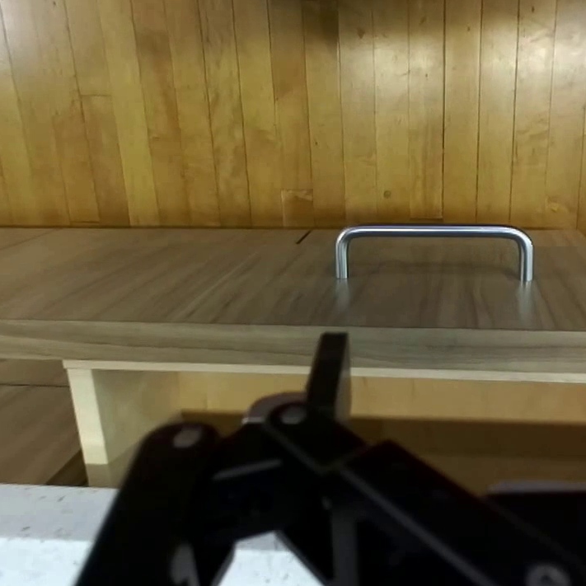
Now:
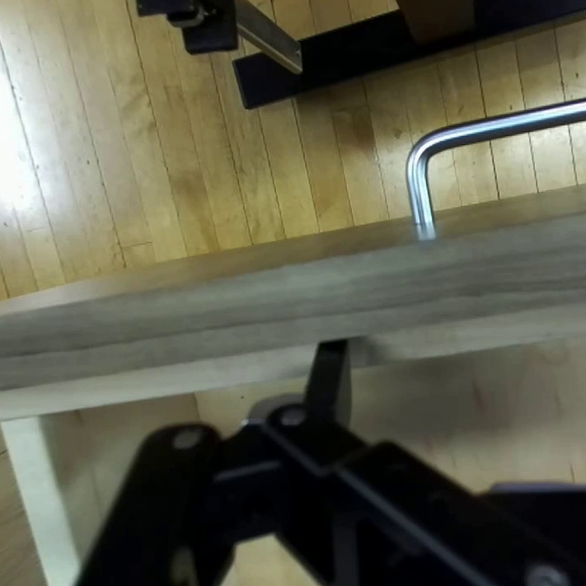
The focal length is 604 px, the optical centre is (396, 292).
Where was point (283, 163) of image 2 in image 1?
[249, 41]
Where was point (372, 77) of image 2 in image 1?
out of view
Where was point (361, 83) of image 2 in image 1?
out of view
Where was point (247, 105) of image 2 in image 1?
out of view
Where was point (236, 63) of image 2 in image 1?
out of view
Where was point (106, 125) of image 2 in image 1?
out of view
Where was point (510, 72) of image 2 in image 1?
out of view
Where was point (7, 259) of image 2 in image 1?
out of view
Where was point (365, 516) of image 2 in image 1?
on the gripper
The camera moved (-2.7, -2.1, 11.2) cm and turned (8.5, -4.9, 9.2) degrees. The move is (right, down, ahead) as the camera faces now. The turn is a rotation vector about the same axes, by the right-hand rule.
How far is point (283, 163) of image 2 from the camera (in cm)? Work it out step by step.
In image 1: (249, 41)
Lens distortion: small
Corrected for the turn = (249, 41) rotated by (-8.5, 4.9, -9.2) degrees = (279, 164)
Shift in x = 279 - 283 = -4 px, too small to triangulate
Depth: about 96.1 cm
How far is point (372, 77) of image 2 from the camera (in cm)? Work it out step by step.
In image 1: out of view, so can't triangulate
Depth: about 91.8 cm
